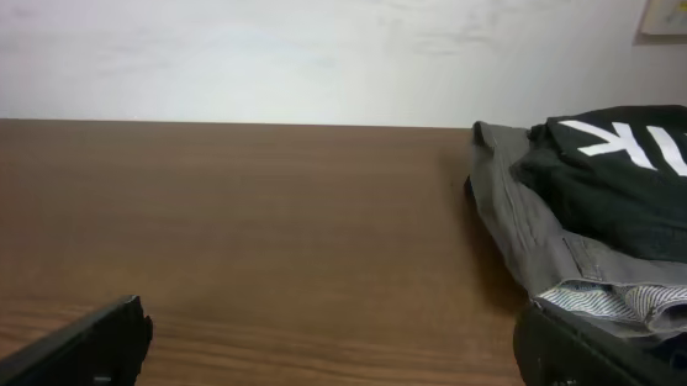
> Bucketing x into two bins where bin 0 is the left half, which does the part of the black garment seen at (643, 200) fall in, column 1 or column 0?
Column 1
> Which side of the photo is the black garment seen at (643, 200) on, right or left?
Right
